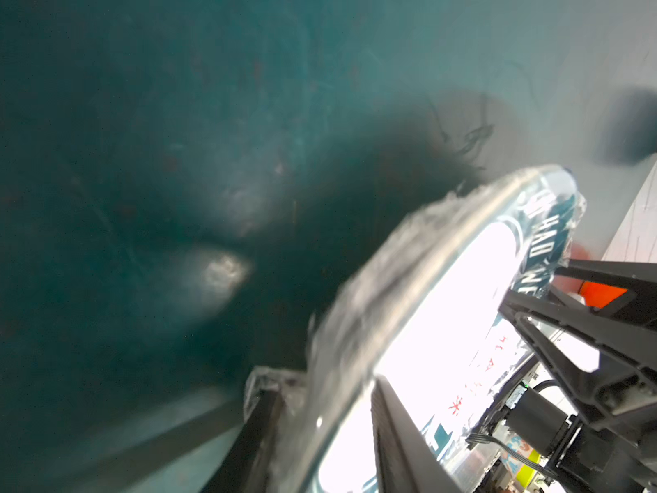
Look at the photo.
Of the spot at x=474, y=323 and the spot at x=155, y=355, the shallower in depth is the spot at x=155, y=355.
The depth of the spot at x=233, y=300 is 7.4 cm.
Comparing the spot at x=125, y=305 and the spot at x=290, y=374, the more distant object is the spot at x=290, y=374.
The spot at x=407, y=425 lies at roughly 7.2 cm from the camera.
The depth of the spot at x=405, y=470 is 6.2 cm.
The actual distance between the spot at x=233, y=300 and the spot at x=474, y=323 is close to 13.7 cm.
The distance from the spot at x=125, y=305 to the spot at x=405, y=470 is 6.9 cm.
